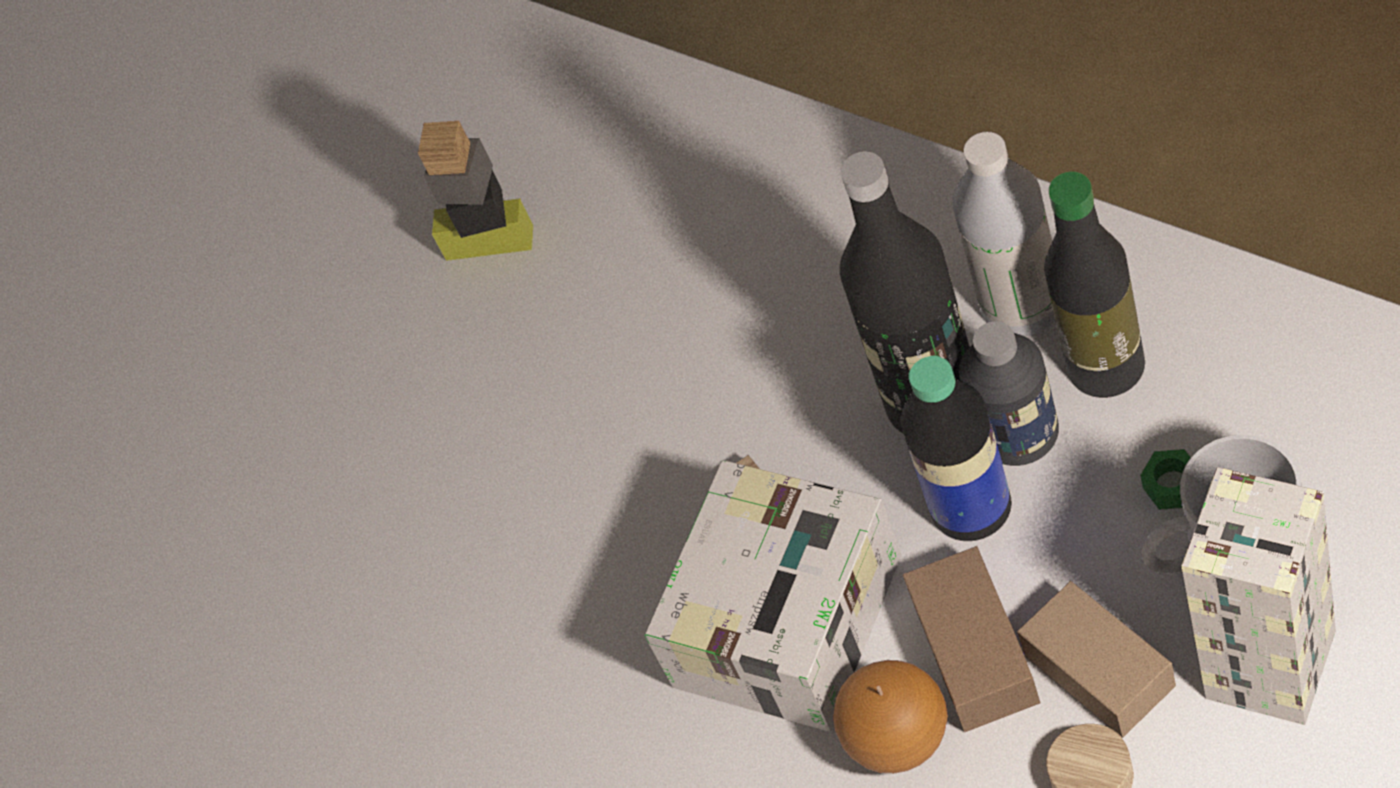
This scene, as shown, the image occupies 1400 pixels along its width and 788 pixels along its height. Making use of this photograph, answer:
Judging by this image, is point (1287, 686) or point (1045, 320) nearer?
point (1287, 686)

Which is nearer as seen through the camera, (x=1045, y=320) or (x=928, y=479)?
(x=928, y=479)

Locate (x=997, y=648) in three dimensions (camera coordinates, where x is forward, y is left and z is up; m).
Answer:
(1.948, -0.211, -0.180)

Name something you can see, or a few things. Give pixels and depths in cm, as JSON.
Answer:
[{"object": "bottle", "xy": [1012, 392], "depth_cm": 199.5}]

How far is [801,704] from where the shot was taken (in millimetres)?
1967

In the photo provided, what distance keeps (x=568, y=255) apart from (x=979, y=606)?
20.16 inches

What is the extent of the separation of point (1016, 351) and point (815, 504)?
18.3 centimetres

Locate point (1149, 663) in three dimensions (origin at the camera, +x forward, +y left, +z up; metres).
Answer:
(1.921, -0.314, -0.188)

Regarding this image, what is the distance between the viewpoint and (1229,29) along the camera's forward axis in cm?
328.2

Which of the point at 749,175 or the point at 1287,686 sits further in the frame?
the point at 749,175

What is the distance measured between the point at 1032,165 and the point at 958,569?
1.333 metres

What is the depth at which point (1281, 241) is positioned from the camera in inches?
122.40

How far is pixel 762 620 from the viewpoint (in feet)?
6.409

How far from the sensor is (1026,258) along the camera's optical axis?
2050mm

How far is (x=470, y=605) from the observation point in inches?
83.51

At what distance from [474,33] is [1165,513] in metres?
0.792

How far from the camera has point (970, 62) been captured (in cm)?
334.7

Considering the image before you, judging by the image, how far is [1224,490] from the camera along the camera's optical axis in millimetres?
1793
